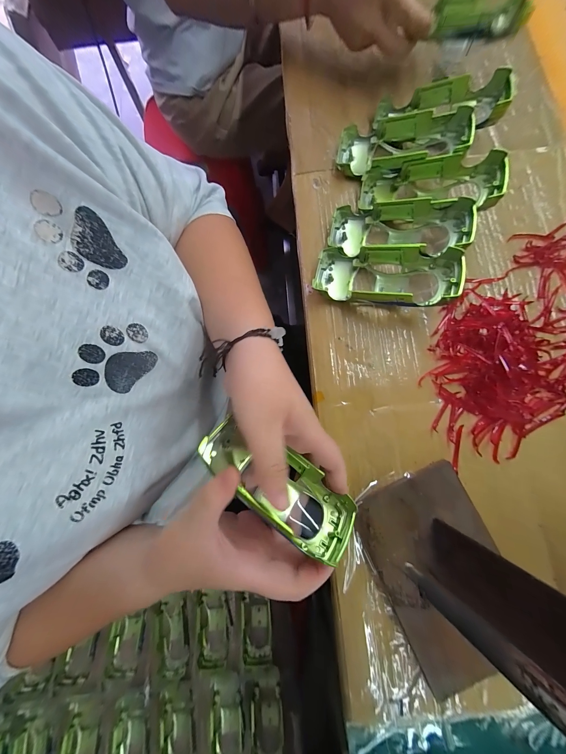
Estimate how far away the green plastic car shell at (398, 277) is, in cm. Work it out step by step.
Opposite edges: (313, 278), (465, 278)
True size ≈ 15.1 cm
Apparent size = 465 − 313 = 152 px
Focal length ≈ 250 px
Distance = focal length × true size ÷ apparent size = 250 × 15.1 ÷ 152 = 24.8 cm
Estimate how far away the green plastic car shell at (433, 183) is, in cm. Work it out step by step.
Opposite edges: (358, 202), (509, 175)
True size ≈ 16.5 cm
Apparent size = √((509 − 358)² + (202 − 175)²) = 153 px
Distance = focal length × true size ÷ apparent size = 250 × 16.5 ÷ 153 = 27.0 cm
